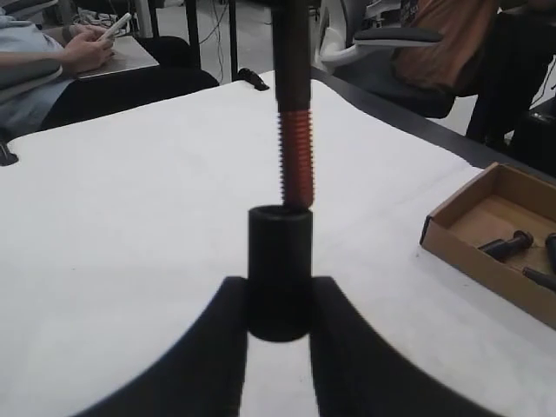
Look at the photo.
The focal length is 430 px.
Need the closer of the sleeve @ x=280, y=257 and point x=449, y=218 to the camera.
(A) point x=449, y=218
(B) the sleeve @ x=280, y=257
B
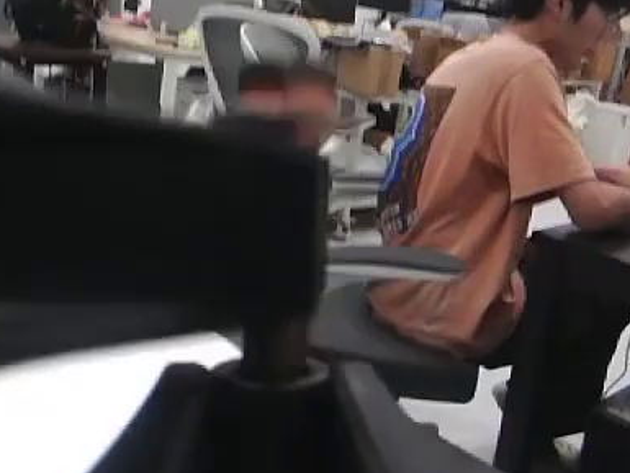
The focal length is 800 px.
Need the closer of point x=141, y=49 and point x=504, y=282 to the camera.
(A) point x=141, y=49
(B) point x=504, y=282
B
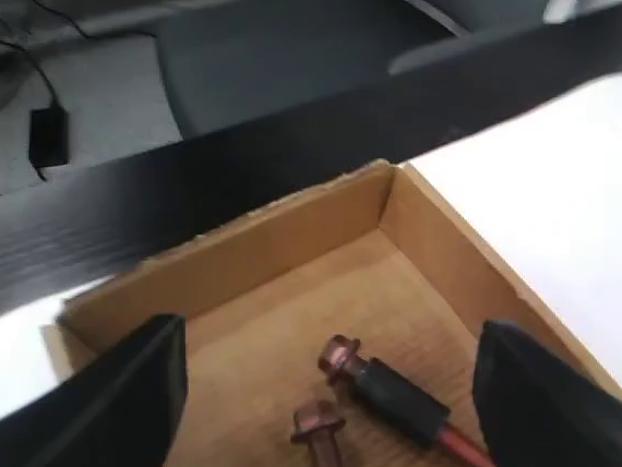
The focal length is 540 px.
Need the closer of point x=46, y=8 and the cardboard box @ x=292, y=248 to the camera.
(A) the cardboard box @ x=292, y=248
(B) point x=46, y=8
A
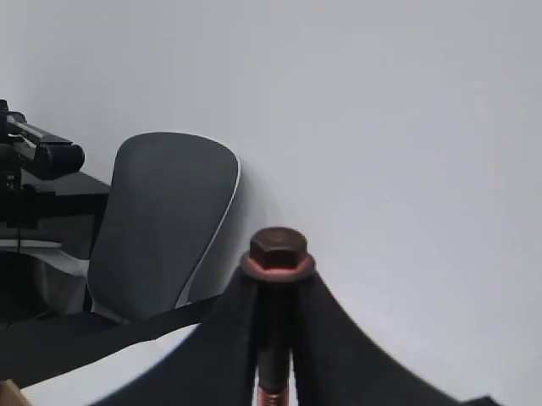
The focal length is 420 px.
Need the closer of point x=347, y=329 and point x=395, y=194 to the camera.
(A) point x=395, y=194
(B) point x=347, y=329
B
